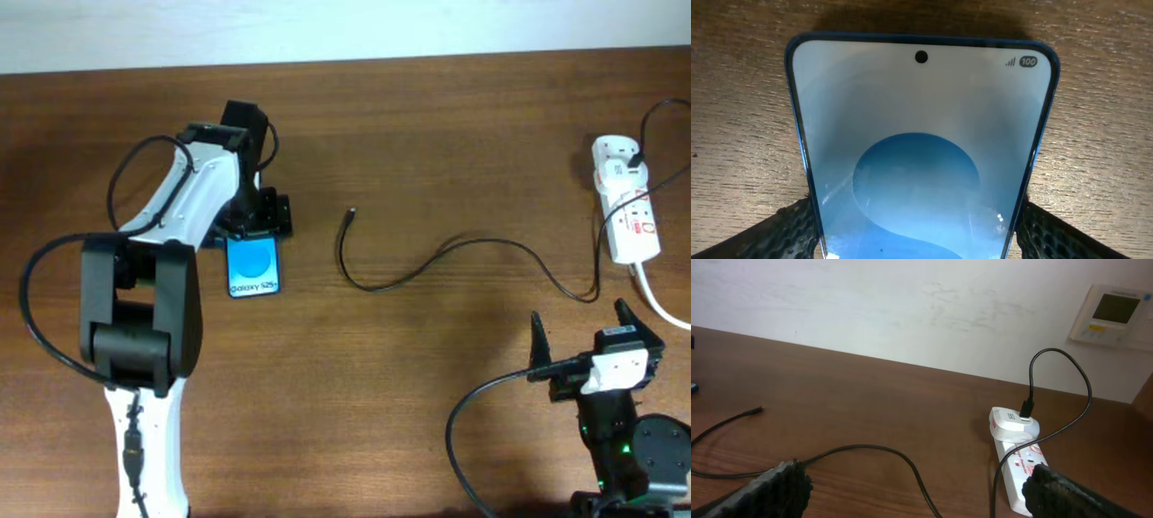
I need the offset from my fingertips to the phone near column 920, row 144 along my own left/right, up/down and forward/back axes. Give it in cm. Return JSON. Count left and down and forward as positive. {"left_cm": 0.0, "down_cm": -3.6, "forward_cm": -0.6}
